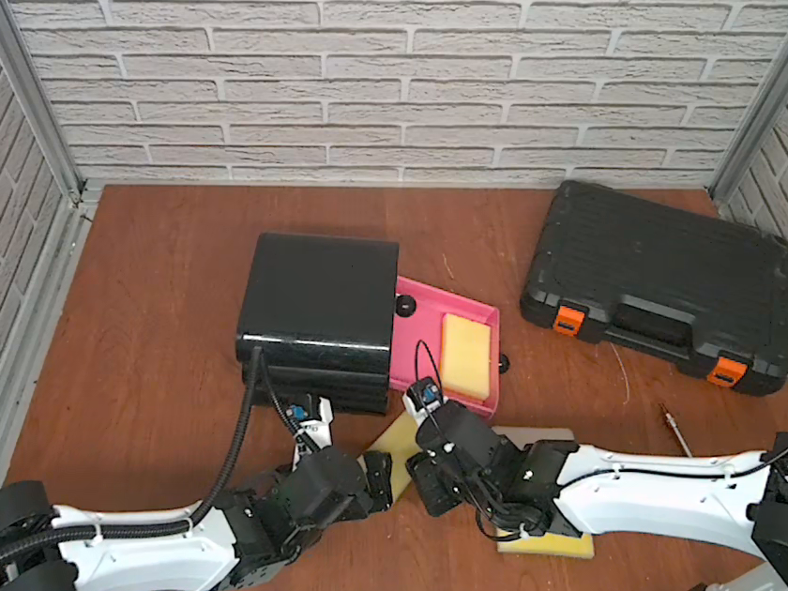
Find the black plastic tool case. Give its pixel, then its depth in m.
(704, 294), 1.000 m
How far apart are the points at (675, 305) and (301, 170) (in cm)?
66.7
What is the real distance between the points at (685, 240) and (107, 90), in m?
0.962
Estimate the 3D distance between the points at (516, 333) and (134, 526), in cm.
66.7
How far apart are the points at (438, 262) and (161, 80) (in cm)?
54.4
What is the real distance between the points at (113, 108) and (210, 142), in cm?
16.8
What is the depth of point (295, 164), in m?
1.243
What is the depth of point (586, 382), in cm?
98.6
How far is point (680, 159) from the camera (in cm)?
123.9
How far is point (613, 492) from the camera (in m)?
0.564
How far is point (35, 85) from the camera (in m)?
1.083
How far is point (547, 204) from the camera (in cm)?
117.2
